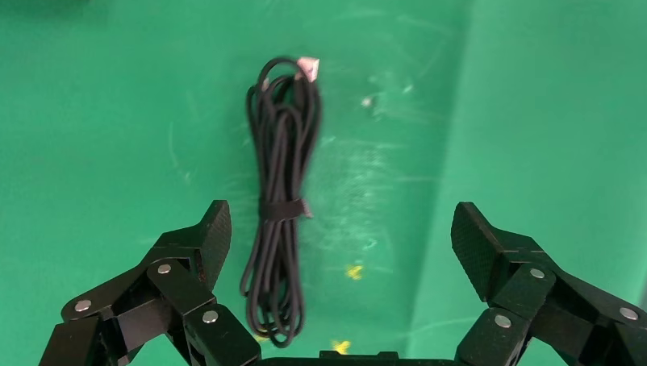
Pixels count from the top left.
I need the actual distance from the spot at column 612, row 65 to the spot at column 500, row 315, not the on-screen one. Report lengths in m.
0.198 meters
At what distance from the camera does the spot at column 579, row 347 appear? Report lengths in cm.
10.0 centimeters
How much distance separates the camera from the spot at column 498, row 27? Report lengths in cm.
19.7 centimeters
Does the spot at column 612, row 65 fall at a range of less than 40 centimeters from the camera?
yes
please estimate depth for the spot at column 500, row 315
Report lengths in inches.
3.4 inches
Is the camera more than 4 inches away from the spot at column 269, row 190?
yes
